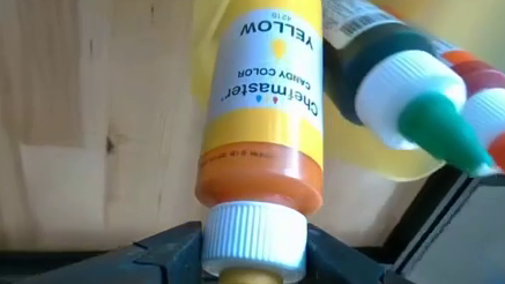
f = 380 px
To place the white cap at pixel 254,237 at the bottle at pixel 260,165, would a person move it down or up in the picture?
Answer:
Up.
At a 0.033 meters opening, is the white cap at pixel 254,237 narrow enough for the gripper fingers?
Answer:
Yes.
